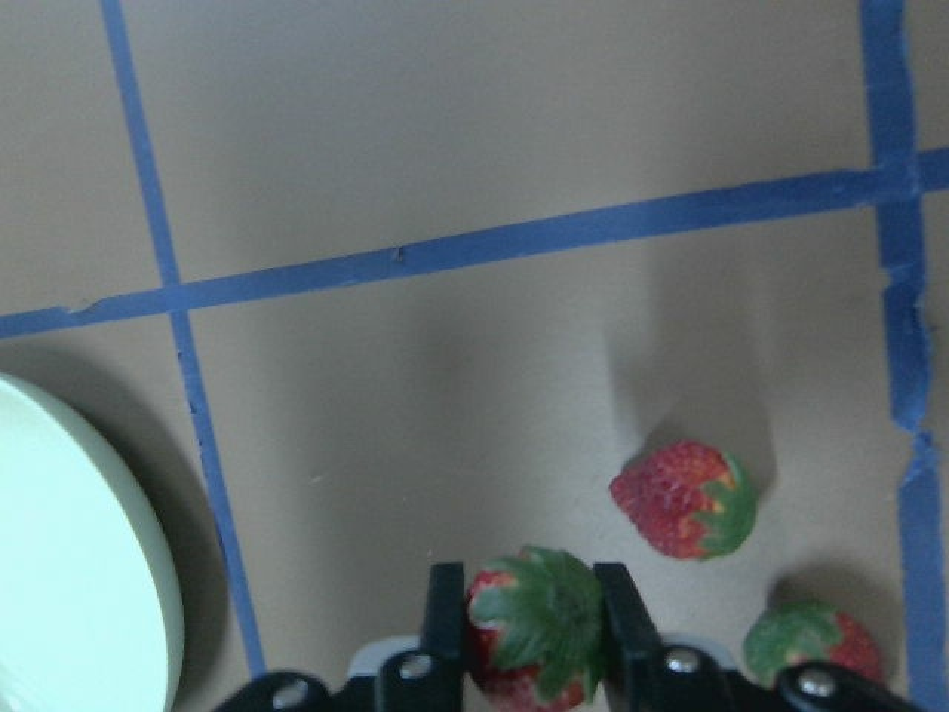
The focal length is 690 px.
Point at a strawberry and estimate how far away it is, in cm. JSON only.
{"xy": [687, 497], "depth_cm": 17.1}
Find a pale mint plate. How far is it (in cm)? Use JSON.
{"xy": [91, 597], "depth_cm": 30.6}
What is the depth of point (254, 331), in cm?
24.8
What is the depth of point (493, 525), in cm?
22.5
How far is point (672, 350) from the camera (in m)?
0.192
